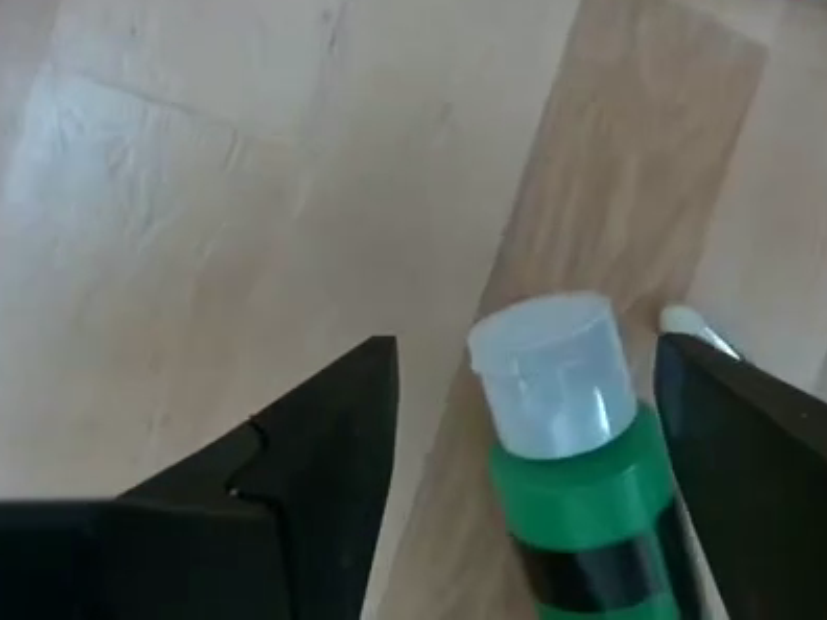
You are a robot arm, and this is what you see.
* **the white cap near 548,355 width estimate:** 0.025 metres
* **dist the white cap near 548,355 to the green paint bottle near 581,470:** 0.020 metres
